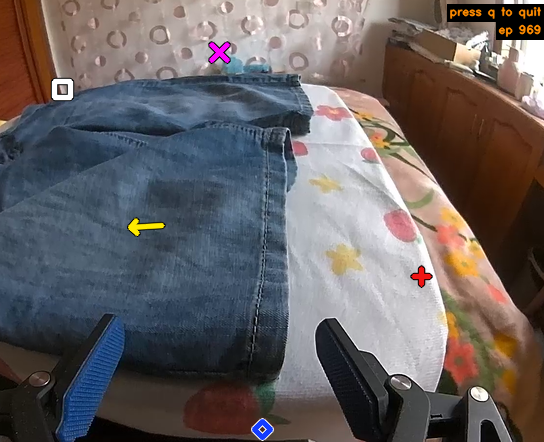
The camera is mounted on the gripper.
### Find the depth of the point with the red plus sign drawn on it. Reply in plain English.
About 17.7 centimeters from the camera.

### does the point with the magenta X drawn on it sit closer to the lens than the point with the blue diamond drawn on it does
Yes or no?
No.

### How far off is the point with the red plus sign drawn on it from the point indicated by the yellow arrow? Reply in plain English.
My estimate is 18.9 centimeters.

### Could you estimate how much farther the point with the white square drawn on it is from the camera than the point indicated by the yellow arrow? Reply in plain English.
I'd say 163.4 centimeters.

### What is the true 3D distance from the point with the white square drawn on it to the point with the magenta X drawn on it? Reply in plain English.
129.6 centimeters or so.

